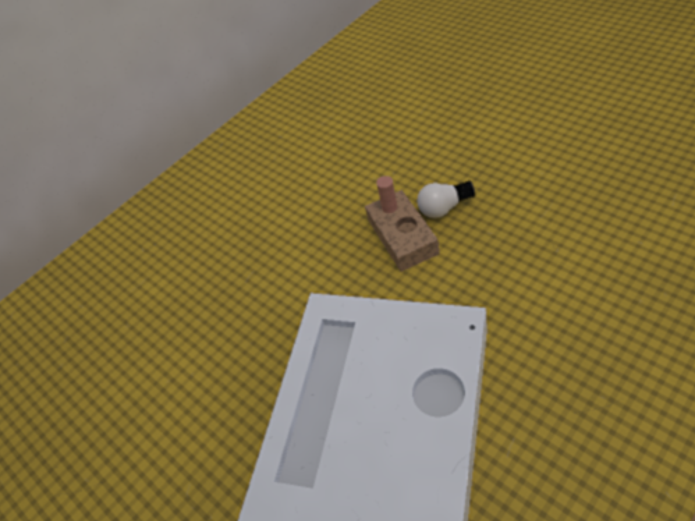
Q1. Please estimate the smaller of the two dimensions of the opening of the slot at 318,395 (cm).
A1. 3

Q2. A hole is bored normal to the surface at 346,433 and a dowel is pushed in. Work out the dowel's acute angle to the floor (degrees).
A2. 90

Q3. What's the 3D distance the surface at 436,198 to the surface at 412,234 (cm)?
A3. 4

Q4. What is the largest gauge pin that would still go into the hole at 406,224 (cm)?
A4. 2

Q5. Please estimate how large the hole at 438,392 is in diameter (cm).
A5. 4

